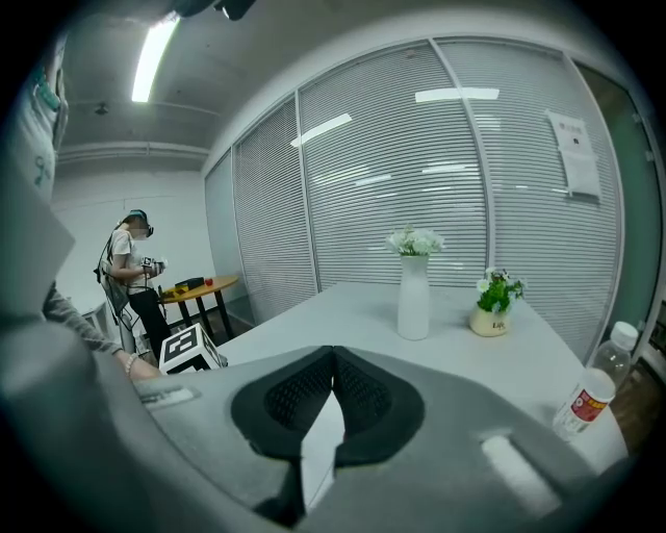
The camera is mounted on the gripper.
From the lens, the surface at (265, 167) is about 50.3 in away.
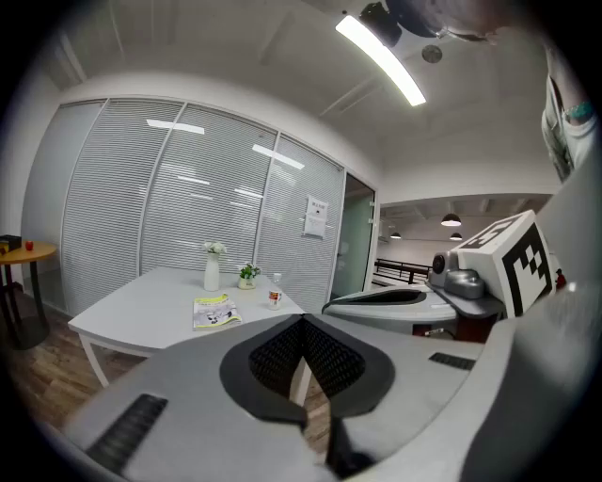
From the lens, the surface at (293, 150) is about 63.6 in away.
